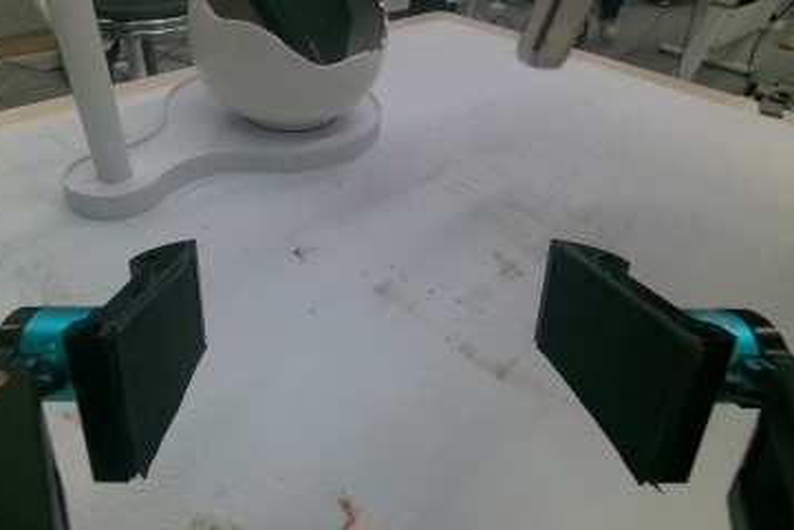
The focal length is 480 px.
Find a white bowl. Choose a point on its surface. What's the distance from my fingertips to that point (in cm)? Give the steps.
Where the fingertips would meet: pixel (369, 296), depth ≈ 11.4 cm
White bowl: pixel (287, 93), depth ≈ 30.3 cm
Forward = object depth - fingertip depth = 30.3 - 11.4 = 18.9 cm
Right of the fingertips ≈ -3.6 cm
Down from the fingertips ≈ -11.6 cm
Straight-line distance = √(forward² + right² + down²) = √(18.9² + (-3.6)² + (-11.6)²) = 22.5 cm
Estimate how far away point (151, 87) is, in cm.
45.7
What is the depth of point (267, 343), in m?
0.217
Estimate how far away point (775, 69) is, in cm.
221.5
